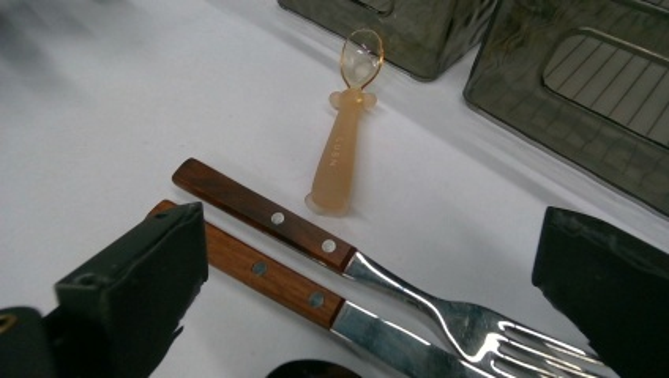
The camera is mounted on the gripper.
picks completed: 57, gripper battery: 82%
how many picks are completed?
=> 57 picks
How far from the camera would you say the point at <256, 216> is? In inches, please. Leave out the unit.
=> 6.0
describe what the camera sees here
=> A wooden-handled fork and knife lie beside a small amber spoon on a white surface, with dark translucent bins behind and black gripper fingers at the edges.
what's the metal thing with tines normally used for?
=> picking up food to eat
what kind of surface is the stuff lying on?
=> It's all on a plain white surface.
